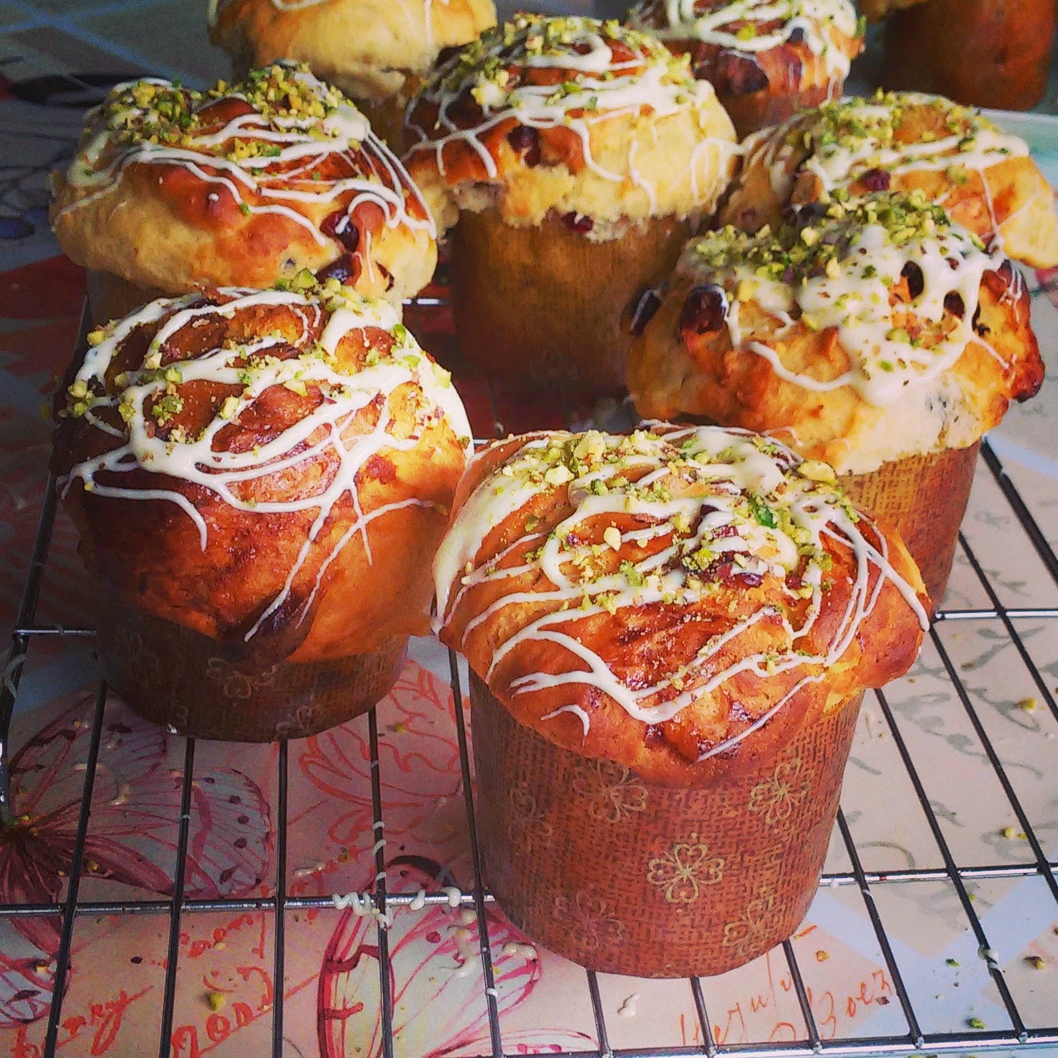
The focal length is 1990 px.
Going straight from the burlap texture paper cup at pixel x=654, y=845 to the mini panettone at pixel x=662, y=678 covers 0.038 m.
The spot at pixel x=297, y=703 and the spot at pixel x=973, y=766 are 0.155 m apart.
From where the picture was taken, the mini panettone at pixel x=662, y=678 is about 0.354 m away.
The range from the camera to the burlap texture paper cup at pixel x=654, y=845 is 0.373 m.
